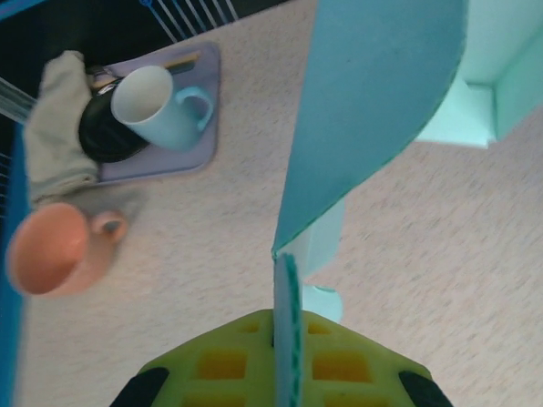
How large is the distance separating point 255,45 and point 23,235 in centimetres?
41.4

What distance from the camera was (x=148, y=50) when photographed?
60.0 centimetres

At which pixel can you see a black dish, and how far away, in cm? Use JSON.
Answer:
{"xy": [101, 137], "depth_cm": 53.8}

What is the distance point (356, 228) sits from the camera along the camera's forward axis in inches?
16.16

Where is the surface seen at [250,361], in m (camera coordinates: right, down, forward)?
(-0.004, 0.030, 0.068)

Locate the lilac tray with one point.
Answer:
(204,82)

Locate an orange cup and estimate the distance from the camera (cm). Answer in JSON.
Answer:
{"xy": [51, 250], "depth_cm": 47.3}

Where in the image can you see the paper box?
[379, 100]

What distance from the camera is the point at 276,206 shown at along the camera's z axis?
0.449 meters

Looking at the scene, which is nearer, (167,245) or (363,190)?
(363,190)

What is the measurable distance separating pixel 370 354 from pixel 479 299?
35.1 cm

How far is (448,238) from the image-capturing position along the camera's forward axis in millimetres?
378

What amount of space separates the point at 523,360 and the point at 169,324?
38.1 cm

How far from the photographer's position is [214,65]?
0.544 m

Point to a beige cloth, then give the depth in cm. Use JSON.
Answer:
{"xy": [51, 137], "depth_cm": 55.3}

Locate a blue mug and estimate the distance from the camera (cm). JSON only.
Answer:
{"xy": [156, 109], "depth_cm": 45.0}

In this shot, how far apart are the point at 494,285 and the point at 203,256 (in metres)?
0.330

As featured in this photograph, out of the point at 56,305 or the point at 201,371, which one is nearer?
the point at 201,371

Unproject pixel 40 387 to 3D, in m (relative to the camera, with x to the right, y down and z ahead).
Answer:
(-0.302, 0.240, 0.467)

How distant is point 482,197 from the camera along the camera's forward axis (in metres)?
0.380

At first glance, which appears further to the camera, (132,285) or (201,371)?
(132,285)

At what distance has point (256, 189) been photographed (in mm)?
464

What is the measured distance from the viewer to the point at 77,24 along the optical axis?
537mm
